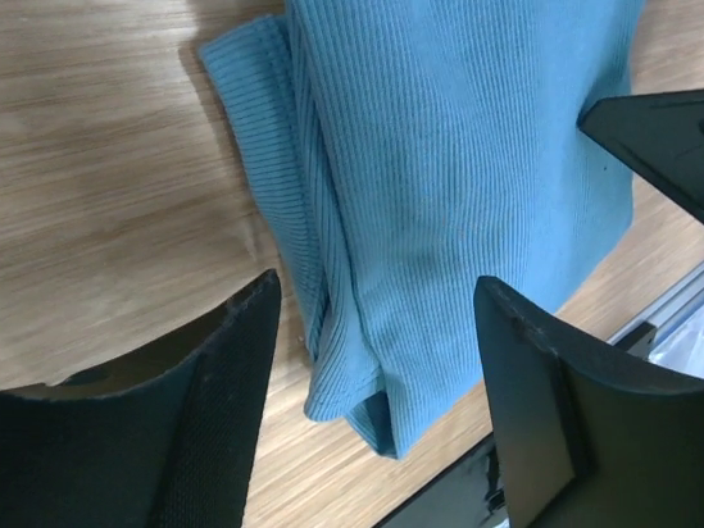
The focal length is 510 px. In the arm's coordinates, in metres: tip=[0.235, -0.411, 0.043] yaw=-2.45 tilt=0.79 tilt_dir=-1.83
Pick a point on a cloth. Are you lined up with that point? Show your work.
Cloth: at (404, 110)
Where the gripper would land if lowered straight down: (375, 281)
Gap right in the picture ≈ 0.003 m
Gap up in the picture ≈ 0.052 m
Picture right, in the arm's axes = (cos(yaw), sin(yaw)) = (cos(-2.45), sin(-2.45)) = (-0.770, -0.638)
Picture up, in the arm's axes = (-sin(yaw), cos(yaw)) = (0.638, -0.770)
Move = gap right · picture right + gap up · picture up = 0.003 · (-0.770, -0.638) + 0.052 · (0.638, -0.770) = (0.031, -0.042) m
Goal = tip + move = (0.235, -0.411) + (0.031, -0.042) = (0.266, -0.453) m
Distance to move = √(0.031² + (-0.042)²) = 0.052 m
Lined up (within 0.02 m)? 0.052 ≥ 0.02, so no
